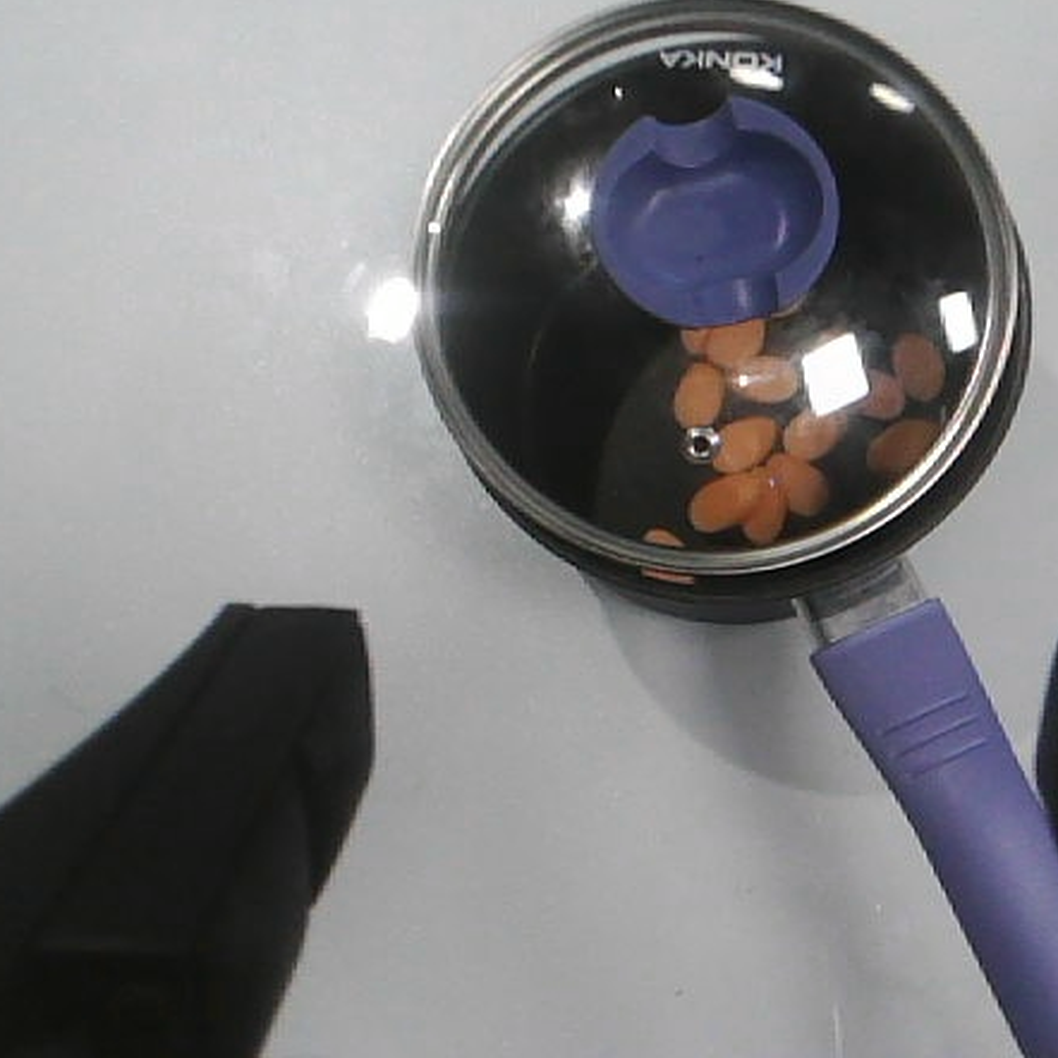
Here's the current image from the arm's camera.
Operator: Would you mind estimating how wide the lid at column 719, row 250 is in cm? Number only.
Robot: 17.0
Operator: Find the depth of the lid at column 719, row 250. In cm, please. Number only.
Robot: 29.0
